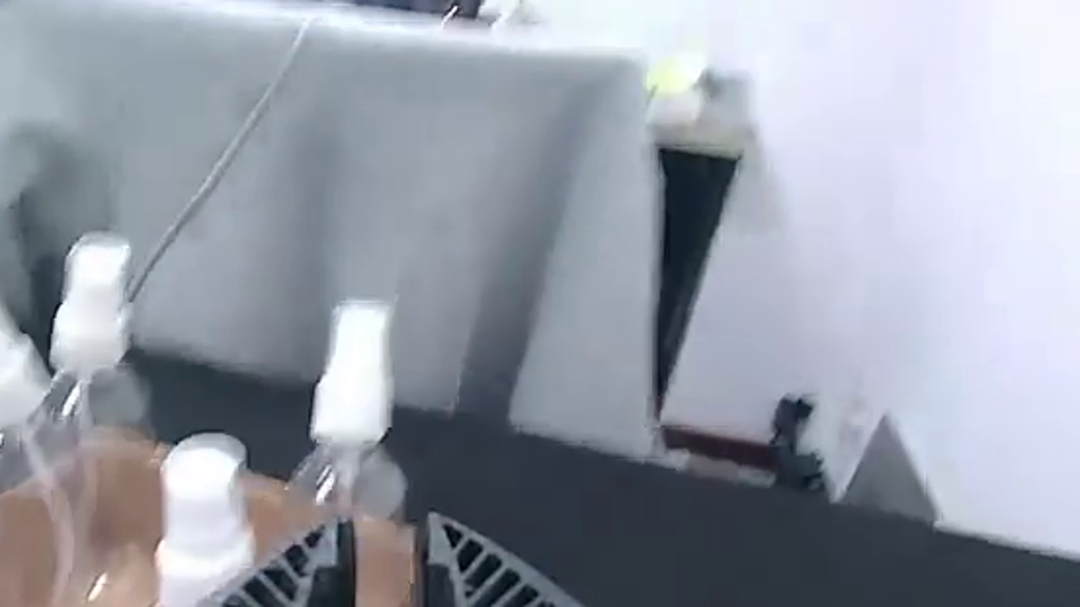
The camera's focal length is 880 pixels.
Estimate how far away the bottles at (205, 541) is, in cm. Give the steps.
Physical size ≈ 2.3 cm
Endpoints: (164, 535), (252, 548)
Apparent size = √((252 - 164)² + (548 - 535)²) = 89 px
Depth = focal length × physical size / apparent size = 880 × 2.3 / 89 = 22.7 cm
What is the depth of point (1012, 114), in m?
1.015
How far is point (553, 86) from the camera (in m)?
0.548
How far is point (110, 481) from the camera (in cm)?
34.4
